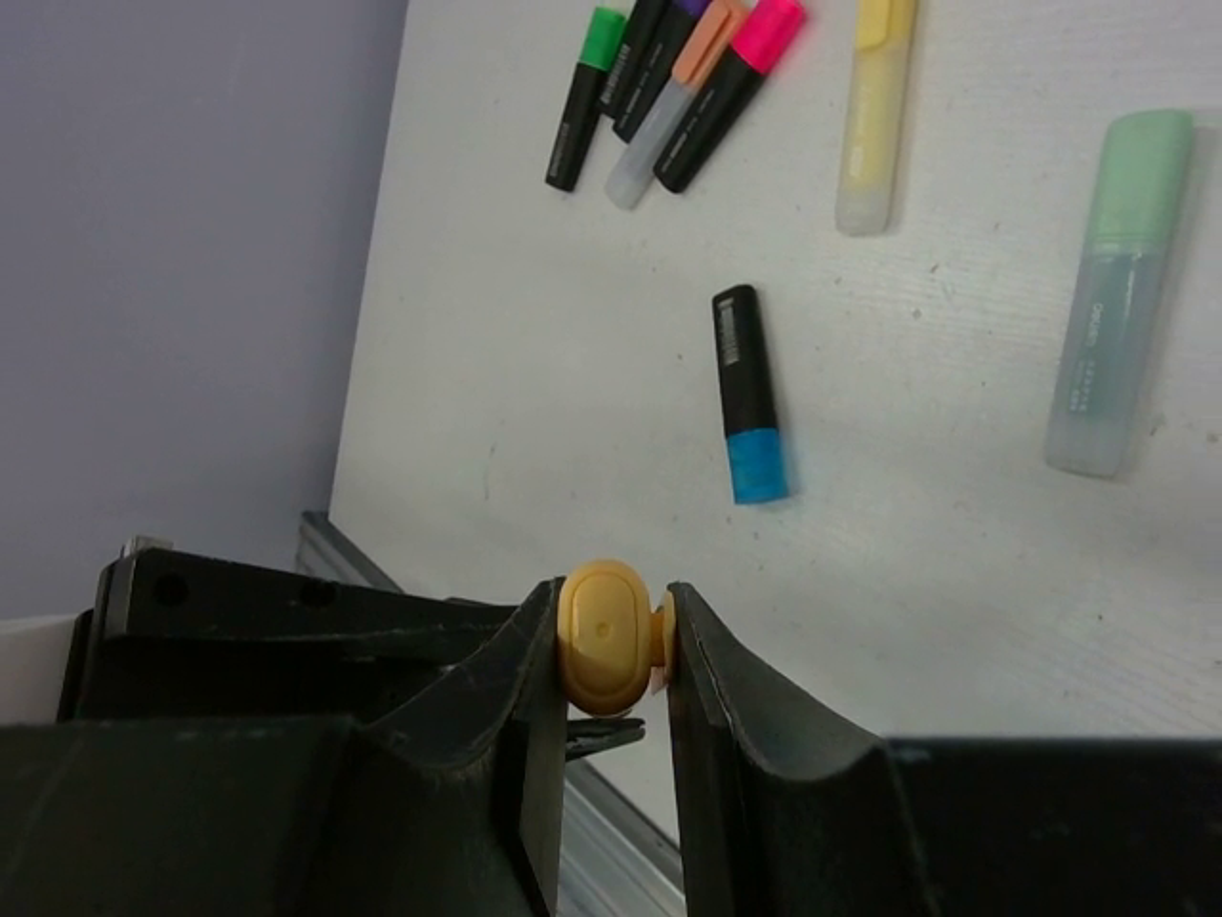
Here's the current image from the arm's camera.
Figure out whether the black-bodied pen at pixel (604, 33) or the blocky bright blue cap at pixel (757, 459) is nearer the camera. The blocky bright blue cap
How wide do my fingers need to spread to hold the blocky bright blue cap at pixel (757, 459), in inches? 1.0 in
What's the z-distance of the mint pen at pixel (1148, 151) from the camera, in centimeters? 23.6 cm
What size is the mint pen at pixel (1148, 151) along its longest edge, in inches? 4.7 in
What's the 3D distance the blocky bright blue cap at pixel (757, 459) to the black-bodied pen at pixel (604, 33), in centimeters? 27.3 cm
